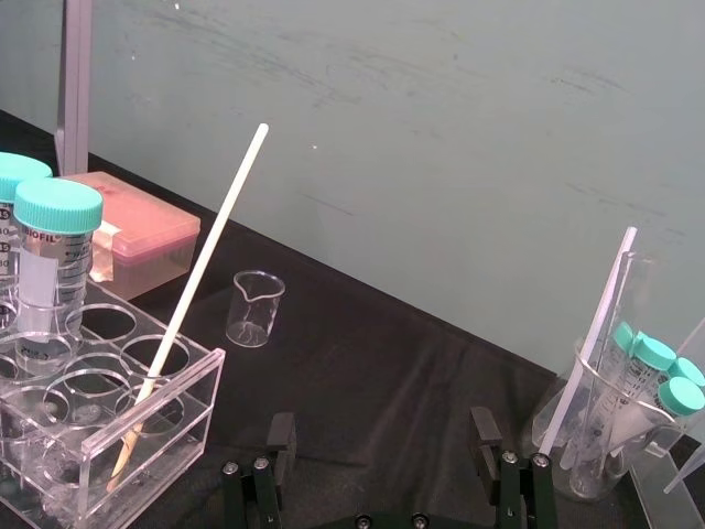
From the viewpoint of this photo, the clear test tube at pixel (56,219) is 7.5 inches away.
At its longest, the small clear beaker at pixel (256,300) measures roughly 2.4 inches.
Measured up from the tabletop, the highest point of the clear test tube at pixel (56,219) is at 5.1 inches.
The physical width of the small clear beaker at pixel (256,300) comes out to 1.4 inches.
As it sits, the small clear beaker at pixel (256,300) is 2.0 inches tall.
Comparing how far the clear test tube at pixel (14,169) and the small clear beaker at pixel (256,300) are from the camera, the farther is the small clear beaker.
